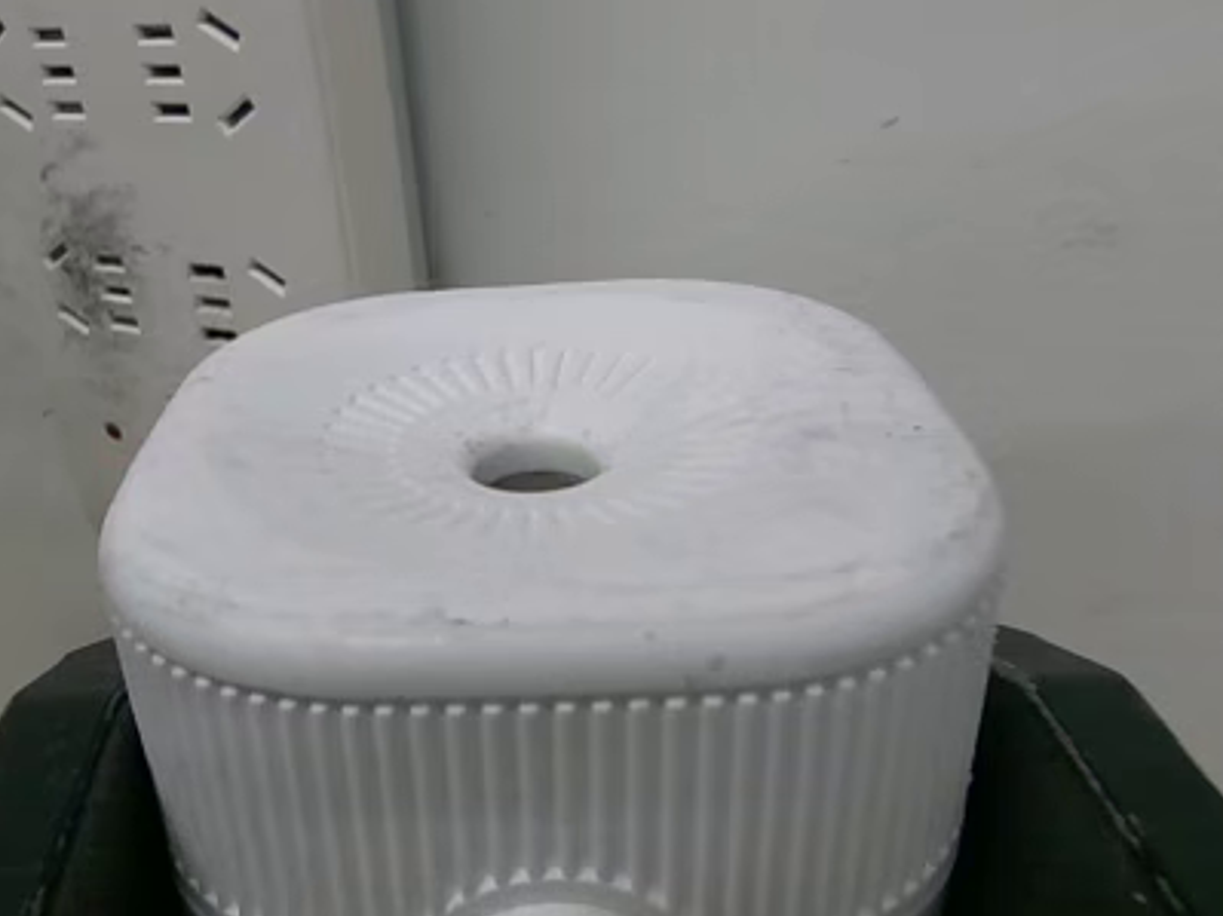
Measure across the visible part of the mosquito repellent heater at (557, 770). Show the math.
Physical span ≈ 4.9 cm
Opposite edges: (151, 770), (970, 770)
Span in pixels = 970 − 151 = 819 px
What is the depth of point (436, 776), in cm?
6.3
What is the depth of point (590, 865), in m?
0.065
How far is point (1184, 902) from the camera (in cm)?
6.1
